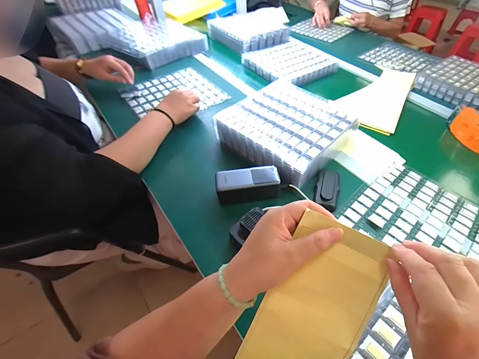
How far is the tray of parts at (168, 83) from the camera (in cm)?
76.9
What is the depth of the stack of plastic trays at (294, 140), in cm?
60.6
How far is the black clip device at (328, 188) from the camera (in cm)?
51.5
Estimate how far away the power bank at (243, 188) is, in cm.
50.6
